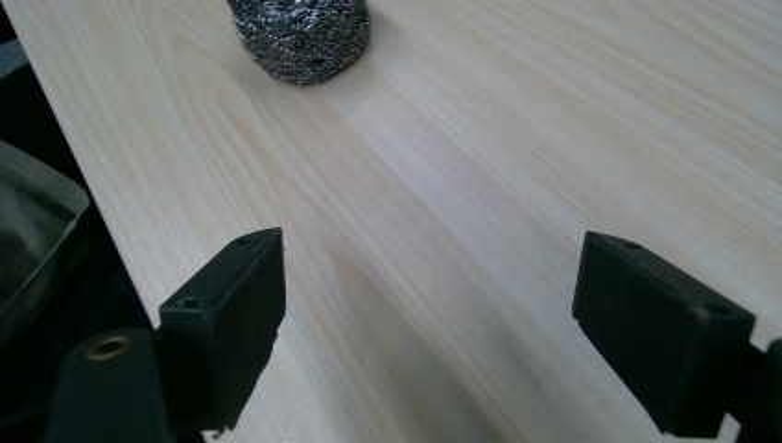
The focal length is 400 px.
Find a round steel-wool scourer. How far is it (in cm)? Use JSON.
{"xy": [303, 35], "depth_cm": 16.2}
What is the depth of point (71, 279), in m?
0.273
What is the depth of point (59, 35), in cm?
22.1
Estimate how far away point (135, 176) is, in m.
0.175
